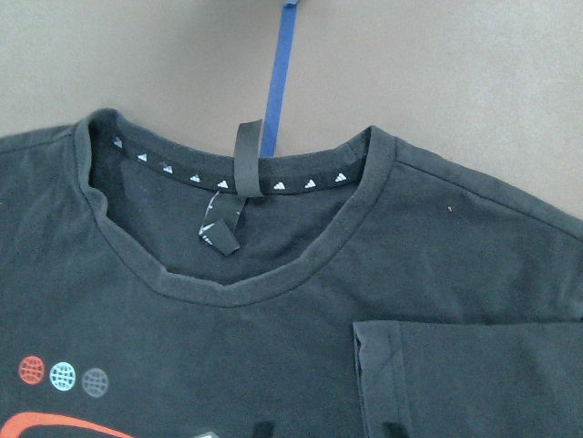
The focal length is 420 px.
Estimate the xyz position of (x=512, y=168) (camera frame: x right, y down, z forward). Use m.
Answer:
(0.130, -0.029, 0.248)

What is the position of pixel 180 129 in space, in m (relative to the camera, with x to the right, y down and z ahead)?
(-0.075, -0.060, 0.284)

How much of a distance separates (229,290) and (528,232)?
0.176 m

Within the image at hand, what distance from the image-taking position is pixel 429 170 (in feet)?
0.799

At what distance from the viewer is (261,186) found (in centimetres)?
25.8

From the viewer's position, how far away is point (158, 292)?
0.264 meters

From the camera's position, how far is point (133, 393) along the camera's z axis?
26.1 cm

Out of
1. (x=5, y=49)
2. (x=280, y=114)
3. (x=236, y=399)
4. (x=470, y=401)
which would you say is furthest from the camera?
(x=5, y=49)

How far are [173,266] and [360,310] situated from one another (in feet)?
0.390

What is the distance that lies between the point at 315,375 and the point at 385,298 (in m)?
0.061

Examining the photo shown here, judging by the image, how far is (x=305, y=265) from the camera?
25.1 cm

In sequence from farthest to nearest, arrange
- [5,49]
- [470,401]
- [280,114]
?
[5,49] → [280,114] → [470,401]

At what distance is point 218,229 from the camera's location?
0.260 metres

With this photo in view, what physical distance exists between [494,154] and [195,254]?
192 mm

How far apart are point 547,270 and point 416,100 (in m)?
0.124

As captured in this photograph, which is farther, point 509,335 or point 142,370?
point 142,370

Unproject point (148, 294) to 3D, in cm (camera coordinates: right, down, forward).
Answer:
(-9.1, 4.8, 26.5)

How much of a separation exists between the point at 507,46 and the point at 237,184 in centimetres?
18.7

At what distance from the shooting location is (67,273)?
10.90 inches

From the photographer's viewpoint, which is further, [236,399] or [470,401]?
[236,399]

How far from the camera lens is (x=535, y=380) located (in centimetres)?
22.5

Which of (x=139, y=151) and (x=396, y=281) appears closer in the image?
(x=396, y=281)

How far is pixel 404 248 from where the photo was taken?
0.810 ft
